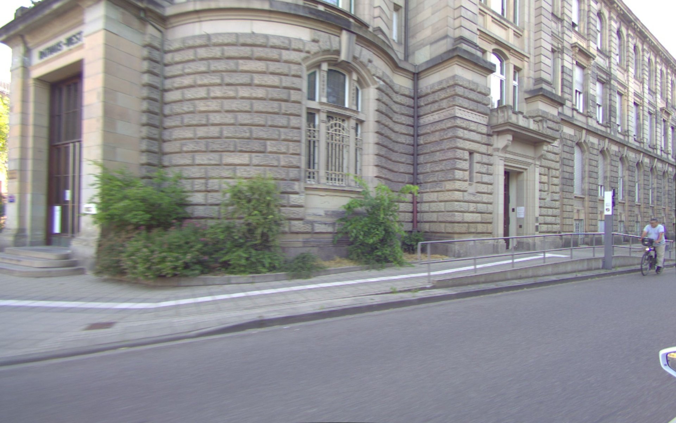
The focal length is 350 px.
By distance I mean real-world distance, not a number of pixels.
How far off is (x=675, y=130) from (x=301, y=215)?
41.6 m

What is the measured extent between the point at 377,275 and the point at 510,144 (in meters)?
8.86

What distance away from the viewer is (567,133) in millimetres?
19311

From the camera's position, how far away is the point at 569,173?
63.5 ft

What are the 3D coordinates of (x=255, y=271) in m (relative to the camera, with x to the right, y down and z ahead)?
(-1.91, 1.24, 7.78)

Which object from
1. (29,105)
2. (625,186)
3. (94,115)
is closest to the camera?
(94,115)

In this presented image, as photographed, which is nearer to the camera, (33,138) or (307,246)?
(307,246)

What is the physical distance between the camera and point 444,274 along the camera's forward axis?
301 inches

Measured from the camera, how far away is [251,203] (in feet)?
27.2

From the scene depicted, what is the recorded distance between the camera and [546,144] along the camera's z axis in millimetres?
15549

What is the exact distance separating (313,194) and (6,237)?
31.6 ft

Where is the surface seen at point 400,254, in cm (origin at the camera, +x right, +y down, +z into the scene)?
(186, 121, 1074)

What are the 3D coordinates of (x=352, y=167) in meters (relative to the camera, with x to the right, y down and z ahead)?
(0.37, -1.40, 10.98)

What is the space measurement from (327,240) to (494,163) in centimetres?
723

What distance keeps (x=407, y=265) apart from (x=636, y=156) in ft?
89.1

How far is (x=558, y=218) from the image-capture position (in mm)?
18746

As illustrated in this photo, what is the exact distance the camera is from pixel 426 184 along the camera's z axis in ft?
41.1

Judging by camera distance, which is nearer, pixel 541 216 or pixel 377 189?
pixel 377 189

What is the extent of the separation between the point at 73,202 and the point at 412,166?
10.9 m

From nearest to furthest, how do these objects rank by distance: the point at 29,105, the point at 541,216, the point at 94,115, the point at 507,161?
the point at 94,115 < the point at 29,105 < the point at 507,161 < the point at 541,216

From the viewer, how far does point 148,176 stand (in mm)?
9445

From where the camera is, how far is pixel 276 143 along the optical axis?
367 inches
